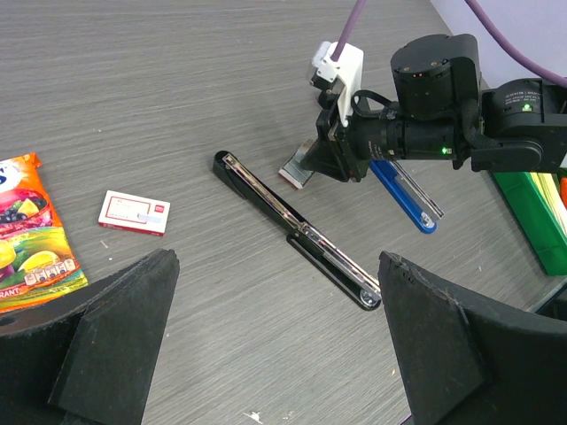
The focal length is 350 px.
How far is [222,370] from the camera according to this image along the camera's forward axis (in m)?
0.37

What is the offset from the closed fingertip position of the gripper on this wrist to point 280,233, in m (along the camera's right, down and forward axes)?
(-0.002, 0.006, 0.307)

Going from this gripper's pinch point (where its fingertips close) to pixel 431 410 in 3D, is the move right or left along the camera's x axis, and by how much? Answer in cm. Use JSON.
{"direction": "right", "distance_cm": 4.5}

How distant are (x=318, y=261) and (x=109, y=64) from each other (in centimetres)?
38.0

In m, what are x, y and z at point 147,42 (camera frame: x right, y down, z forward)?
(-0.196, -0.245, 0.493)

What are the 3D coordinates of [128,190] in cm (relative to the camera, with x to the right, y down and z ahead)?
(-18.1, -2.8, 40.4)

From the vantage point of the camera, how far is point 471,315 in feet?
0.26

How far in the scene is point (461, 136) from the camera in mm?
339

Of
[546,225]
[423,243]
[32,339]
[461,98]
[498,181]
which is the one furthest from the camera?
[498,181]

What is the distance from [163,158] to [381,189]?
32.8cm

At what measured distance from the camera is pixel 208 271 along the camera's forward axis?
40.3 cm

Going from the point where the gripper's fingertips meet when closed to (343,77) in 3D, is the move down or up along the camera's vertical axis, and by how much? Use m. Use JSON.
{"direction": "up", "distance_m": 0.152}

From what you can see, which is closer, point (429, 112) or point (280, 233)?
point (429, 112)

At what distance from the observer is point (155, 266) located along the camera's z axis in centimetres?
12.5

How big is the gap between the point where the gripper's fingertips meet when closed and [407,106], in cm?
24.8

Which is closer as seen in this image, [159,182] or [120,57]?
[159,182]

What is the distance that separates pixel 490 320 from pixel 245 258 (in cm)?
36.4

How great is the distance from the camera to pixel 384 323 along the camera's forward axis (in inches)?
18.16

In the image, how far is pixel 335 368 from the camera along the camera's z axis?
0.41 meters

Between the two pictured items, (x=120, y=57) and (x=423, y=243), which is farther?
(x=423, y=243)

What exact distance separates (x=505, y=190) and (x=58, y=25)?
0.77 meters

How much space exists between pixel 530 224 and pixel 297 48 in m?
0.53

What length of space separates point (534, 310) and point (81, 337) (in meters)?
0.69

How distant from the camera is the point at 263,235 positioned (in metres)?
0.45

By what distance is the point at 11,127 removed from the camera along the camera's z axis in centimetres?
38.2

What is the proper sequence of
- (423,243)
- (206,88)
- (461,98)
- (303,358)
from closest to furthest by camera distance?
(461,98) < (303,358) < (206,88) < (423,243)

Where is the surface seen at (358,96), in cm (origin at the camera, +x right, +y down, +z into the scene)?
(8.4, -13.3, 39.3)
